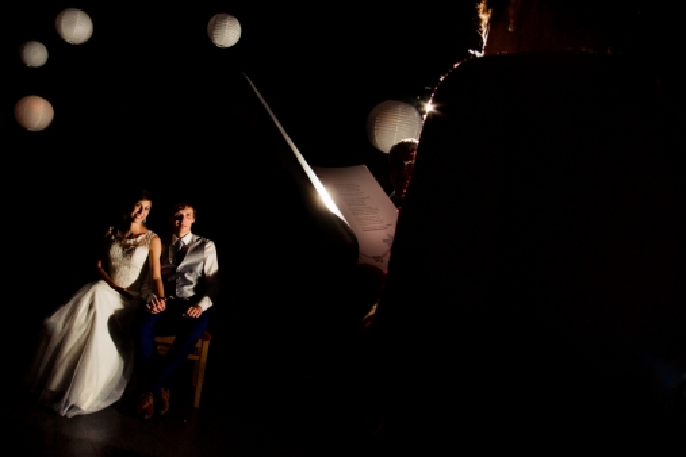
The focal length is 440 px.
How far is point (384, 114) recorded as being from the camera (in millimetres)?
3415

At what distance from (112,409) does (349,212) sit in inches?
111

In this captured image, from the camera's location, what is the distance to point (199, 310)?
10.8 ft

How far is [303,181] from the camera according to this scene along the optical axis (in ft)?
1.87

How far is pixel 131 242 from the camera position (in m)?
3.50

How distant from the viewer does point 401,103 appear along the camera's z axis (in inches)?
132

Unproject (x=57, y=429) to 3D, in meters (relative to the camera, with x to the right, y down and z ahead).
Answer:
(-1.57, 1.12, 2.56)

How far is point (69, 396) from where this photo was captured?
2809 mm

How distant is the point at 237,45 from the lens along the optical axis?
4.89 m

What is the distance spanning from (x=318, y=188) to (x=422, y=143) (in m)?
0.17

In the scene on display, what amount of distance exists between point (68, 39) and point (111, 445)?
3448mm

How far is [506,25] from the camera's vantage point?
59 cm

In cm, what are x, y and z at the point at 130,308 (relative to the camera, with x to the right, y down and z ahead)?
(-157, 60, 341)

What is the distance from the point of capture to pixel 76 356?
3.00m

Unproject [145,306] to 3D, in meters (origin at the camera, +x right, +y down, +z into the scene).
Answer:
(-1.43, 0.57, 3.34)
